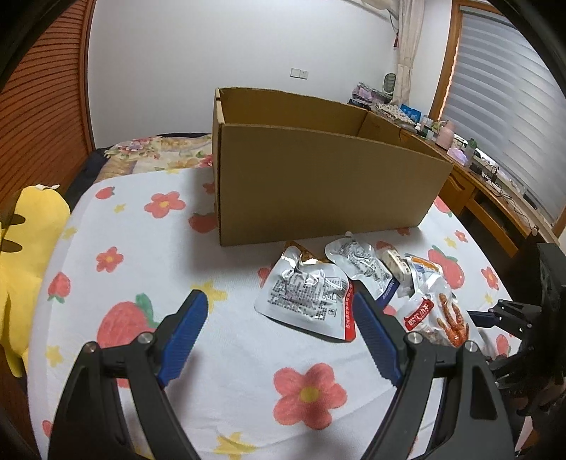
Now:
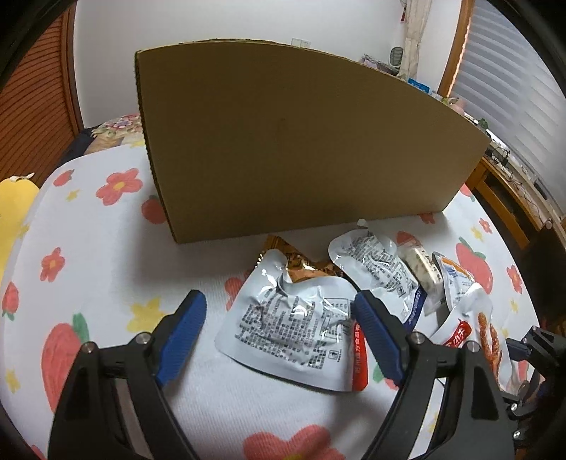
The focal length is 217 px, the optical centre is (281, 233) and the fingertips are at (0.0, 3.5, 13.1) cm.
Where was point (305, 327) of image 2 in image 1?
[313, 291]
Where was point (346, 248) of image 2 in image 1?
[337, 250]
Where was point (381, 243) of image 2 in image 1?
[361, 246]
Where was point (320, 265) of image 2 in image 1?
[320, 259]
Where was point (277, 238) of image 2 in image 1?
[293, 242]
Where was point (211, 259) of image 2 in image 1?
[247, 257]
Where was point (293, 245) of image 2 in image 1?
[303, 246]
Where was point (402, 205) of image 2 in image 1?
[382, 221]
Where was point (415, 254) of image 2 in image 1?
[388, 254]
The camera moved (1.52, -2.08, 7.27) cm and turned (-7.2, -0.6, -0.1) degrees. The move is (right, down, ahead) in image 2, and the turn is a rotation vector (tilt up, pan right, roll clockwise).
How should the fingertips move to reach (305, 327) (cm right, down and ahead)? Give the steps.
Same point in image 1: (313, 291)
Lens distortion: small
Corrected for the turn = (313, 291) rotated by (7.2, 0.6, 0.1) degrees = (314, 263)
Parallax in y = 263 − 327 = -64 px
Pixels from centre = 263 − 233 = 30 px
Depth = (focal length × move down − pixels from centre × move ahead) / parallax = (217 × (-2.08) − 30 × 7.27) / (-64) = (-451.36 − 218.1) / (-64) = -669.46 / (-64) = 10.5 cm
Right of the camera ≈ 1.3 cm
Down from the camera ≈ 4.8 cm
From the fingertips = (right, down, depth) − fingertips = (1.3, 4.8, 10.5) − (0.0, 3.5, 13.1) = (1.3, 1.3, -2.6) cm
Between the fingers? maybe
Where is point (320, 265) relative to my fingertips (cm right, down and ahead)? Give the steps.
Same point in image 1: (320, 259)
Lens distortion: small
Corrected for the turn = (320, 259) rotated by (7.2, 0.6, 0.1) degrees = (322, 232)
Parallax in y = 232 − 265 = -33 px
Pixels from centre = 232 − 233 = -1 px
Depth = (focal length × move down − pixels from centre × move ahead) / parallax = (217 × (-2.08) − (-1) × 7.27) / (-33) = (-451.36 − (-7.27)) / (-33) = -444.09 / (-33) = 13.5 cm
Right of the camera = (x − centre x) × depth / focal length = (320 − 281) × 13.5 / 217 = 2.4 cm
Down from the camera = (y − centre y) × depth / focal length = (265 − 233) × 13.5 / 217 = 2.0 cm
From the fingertips = (right, down, depth) − fingertips = (2.4, 2.0, 13.5) − (0.0, 3.5, 13.1) = (2.4, -1.5, 0.4) cm
Between the fingers? maybe
